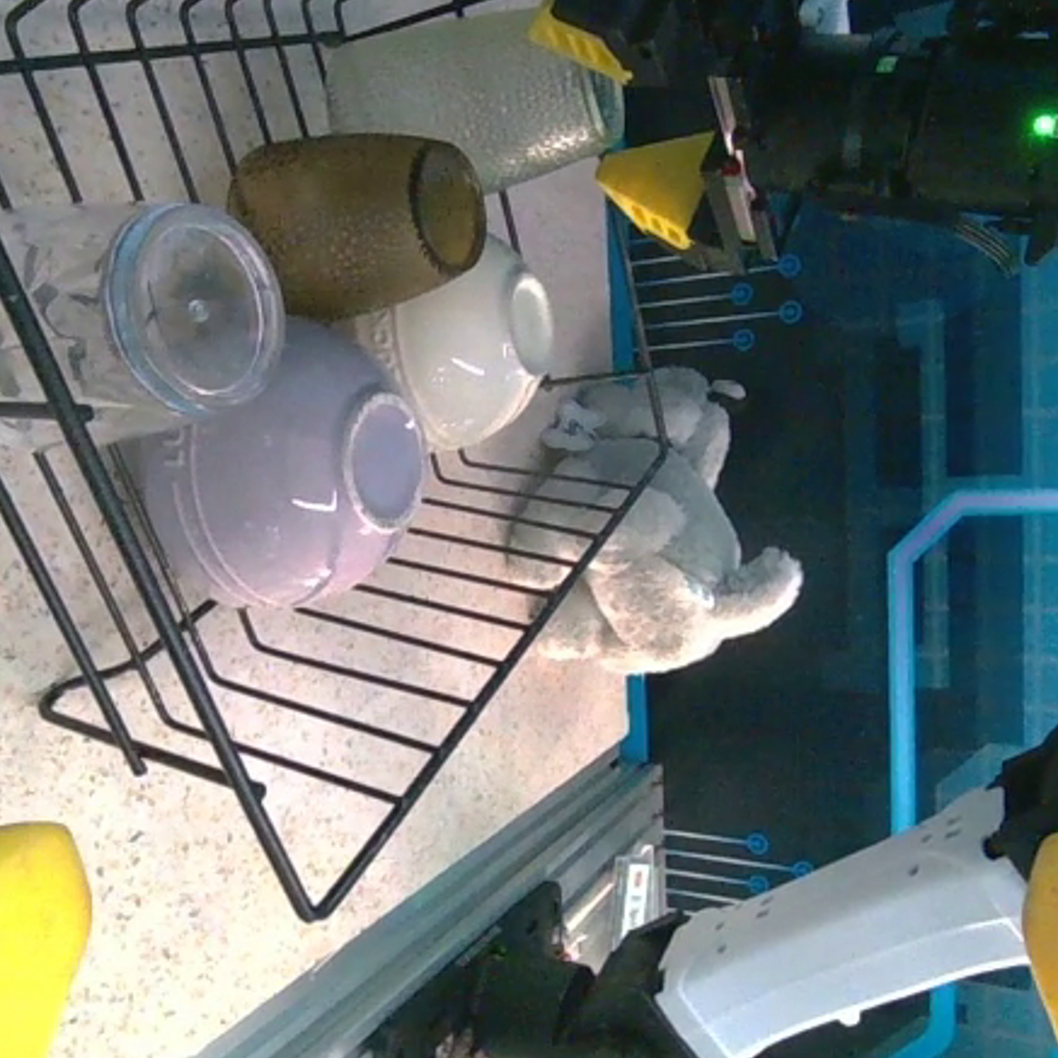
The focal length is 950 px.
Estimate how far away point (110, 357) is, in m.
0.236
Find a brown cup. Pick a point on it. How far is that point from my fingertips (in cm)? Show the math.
Where the fingertips would meet: pixel (550, 880), depth ≈ 9.3 cm
Brown cup: pixel (369, 221), depth ≈ 33.9 cm
Ahead = object depth - fingertip depth = 33.9 - 9.3 = 24.6 cm
Right of the fingertips ≈ -6.2 cm
Down from the fingertips ≈ -14.7 cm
Distance = √(ahead² + right² + down²) = √(24.6² + (-6.2)² + (-14.7)²) = 29.3 cm
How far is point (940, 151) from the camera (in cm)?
30.8
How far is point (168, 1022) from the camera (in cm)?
36.3
